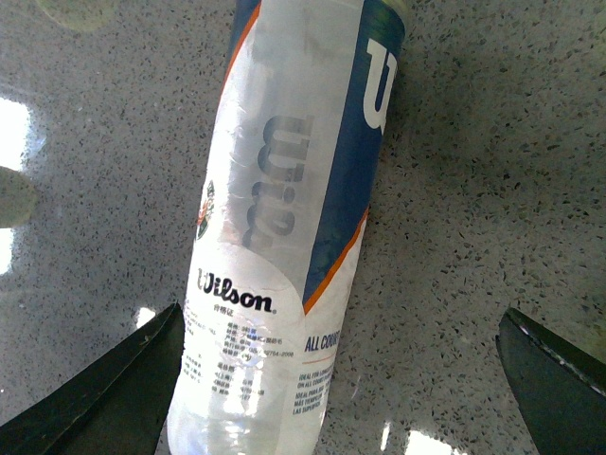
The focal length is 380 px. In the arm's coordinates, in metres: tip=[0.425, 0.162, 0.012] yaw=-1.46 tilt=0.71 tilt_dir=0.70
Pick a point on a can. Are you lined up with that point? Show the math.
Can: pixel (299, 125)
Going straight down, the gripper lands at: (399, 287)
Gap right in the image ≈ -0.022 m
Gap up in the image ≈ 0.062 m
Image right, in the arm's axes = (cos(yaw), sin(yaw)) = (cos(-1.46), sin(-1.46)) = (0.111, -0.994)
Image up, in the arm's axes = (-sin(yaw), cos(yaw)) = (0.994, 0.111)
Move = gap right × image right + gap up × image up = -0.022 × (0.111, -0.994) + 0.062 × (0.994, 0.111) = (0.059, 0.029) m
Target = tip + move = (0.425, 0.162) + (0.059, 0.029) = (0.484, 0.191) m
Distance to move = √(0.059² + 0.029²) = 0.066 m
Lined up (within 0.02 m)? 0.066 ≥ 0.02, so no
